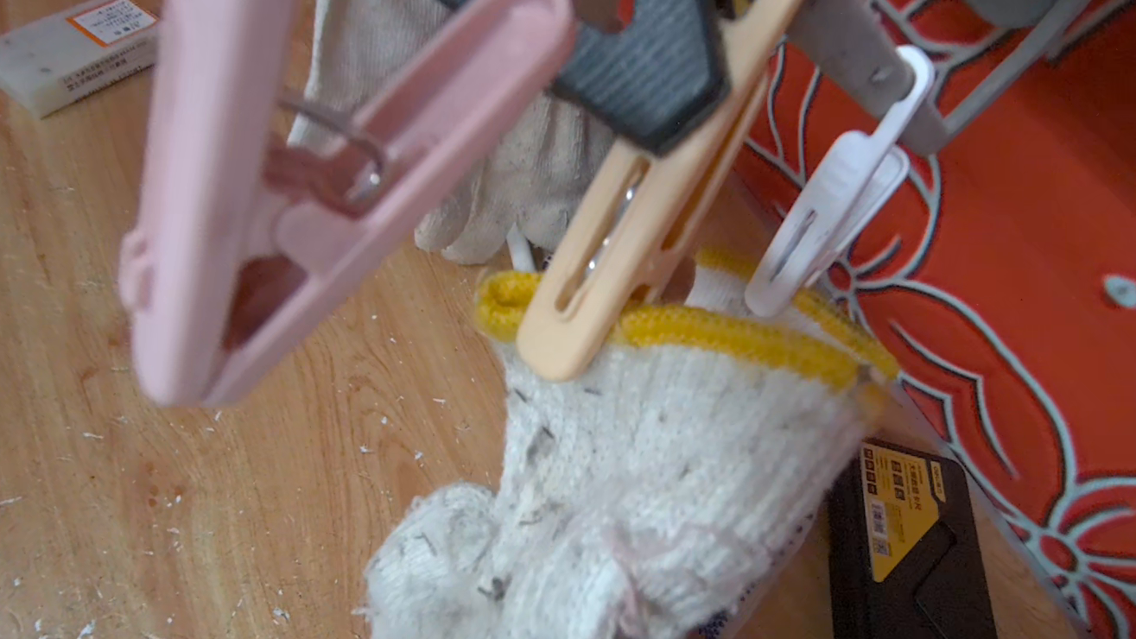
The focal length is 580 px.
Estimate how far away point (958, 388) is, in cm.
41.8
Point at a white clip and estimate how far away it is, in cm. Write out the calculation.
Position in the image: (859, 173)
Endpoints: (817, 168), (879, 210)
Size in pixels = sqrt((879 - 817)**2 + (210 - 168)**2) = 75 px
True size ~ 2.1 cm
Distance from the camera = focal length * true size / size in pixels = 580 * 2.1 / 75 = 16.2 cm
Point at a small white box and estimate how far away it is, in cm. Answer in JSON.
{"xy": [93, 43], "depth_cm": 37.3}
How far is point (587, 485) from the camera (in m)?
0.117
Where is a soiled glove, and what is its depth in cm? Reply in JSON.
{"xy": [554, 597], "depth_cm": 10.8}
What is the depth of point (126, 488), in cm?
27.6
